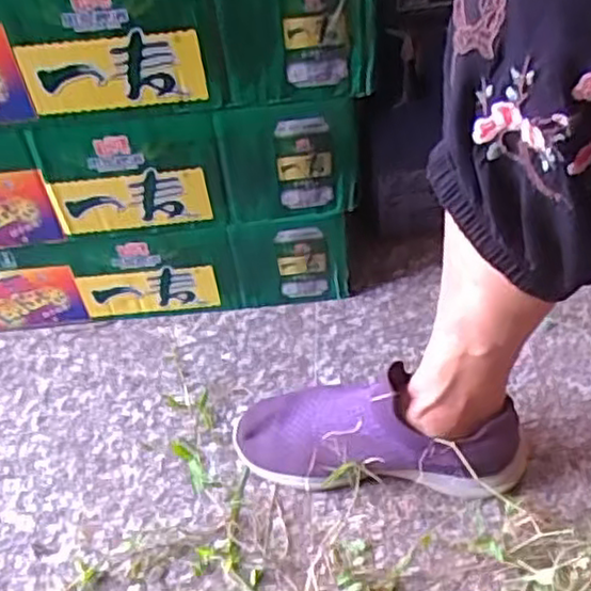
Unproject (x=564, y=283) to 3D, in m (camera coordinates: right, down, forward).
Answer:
(0.152, -0.007, 0.416)

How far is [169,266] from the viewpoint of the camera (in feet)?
2.52

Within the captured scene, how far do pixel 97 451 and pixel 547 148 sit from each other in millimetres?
523

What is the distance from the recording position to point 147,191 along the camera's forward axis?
0.70 m

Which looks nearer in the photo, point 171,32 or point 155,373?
point 171,32

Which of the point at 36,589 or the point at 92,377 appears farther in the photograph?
the point at 92,377

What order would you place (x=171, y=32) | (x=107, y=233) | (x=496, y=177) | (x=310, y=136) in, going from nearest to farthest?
(x=496, y=177) < (x=171, y=32) < (x=310, y=136) < (x=107, y=233)

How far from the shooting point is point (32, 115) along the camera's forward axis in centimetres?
64.5

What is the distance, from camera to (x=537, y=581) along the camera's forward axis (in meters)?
0.52

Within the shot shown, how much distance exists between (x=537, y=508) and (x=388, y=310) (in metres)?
0.27

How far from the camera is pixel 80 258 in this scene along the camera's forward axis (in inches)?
30.06

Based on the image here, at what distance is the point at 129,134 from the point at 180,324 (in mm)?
227

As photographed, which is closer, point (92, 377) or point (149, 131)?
point (149, 131)

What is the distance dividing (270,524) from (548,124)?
16.81 inches

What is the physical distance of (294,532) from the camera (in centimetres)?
61.8

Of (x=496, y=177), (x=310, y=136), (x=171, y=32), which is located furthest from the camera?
(x=310, y=136)

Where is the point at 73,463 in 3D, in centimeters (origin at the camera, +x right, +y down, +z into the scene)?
(-20.6, 15.7, 69.7)

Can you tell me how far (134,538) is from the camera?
62.8 cm

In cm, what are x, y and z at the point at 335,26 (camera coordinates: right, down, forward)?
(3.2, -21.0, 60.5)

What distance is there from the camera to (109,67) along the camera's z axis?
0.62 metres

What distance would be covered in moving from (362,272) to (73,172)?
0.33 metres

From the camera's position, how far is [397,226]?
0.85m

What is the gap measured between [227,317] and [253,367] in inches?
3.09
